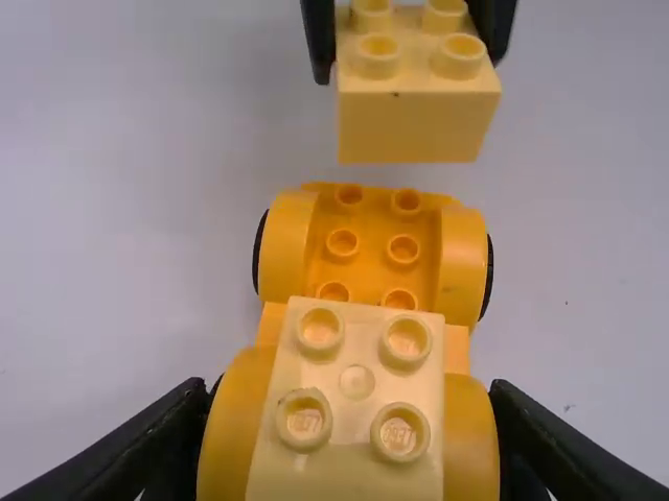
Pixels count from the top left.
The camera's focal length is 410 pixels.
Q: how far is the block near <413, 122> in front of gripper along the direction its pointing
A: 1.6 centimetres
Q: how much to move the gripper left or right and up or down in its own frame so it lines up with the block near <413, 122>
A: 1.4 centimetres to the right; 6.0 centimetres up
